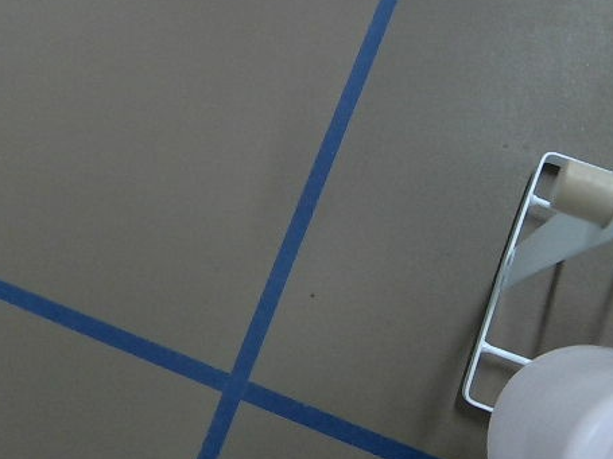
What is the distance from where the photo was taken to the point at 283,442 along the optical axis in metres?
0.321

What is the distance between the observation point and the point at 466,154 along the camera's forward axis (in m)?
0.333

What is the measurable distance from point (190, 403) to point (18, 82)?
8.65 inches

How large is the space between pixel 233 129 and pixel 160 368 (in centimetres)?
13.6

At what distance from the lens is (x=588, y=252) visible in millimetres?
313

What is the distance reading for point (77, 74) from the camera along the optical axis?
0.378 m

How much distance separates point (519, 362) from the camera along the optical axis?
0.300 m

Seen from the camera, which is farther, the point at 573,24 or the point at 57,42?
the point at 57,42

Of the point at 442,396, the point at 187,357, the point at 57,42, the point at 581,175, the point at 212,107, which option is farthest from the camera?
the point at 57,42

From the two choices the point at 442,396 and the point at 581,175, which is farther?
the point at 442,396

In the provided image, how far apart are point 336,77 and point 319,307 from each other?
0.130m

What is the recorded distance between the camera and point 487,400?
30.7cm

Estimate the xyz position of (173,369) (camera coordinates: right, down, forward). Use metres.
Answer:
(-0.070, 0.074, 0.336)

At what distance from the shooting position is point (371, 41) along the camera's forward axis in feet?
1.159

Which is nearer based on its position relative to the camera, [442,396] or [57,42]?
[442,396]

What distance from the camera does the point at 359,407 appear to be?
1.045ft

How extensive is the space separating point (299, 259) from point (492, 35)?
166 millimetres

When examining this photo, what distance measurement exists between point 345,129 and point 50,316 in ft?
0.632

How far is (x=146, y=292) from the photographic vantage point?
34.6cm

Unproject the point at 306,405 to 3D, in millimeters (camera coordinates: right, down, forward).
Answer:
(0, 89, 323)

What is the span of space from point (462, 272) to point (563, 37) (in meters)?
0.145

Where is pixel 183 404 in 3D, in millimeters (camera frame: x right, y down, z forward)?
(-63, 91, 332)

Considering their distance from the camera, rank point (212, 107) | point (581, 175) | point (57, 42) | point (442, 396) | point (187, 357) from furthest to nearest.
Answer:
point (57, 42)
point (212, 107)
point (187, 357)
point (442, 396)
point (581, 175)
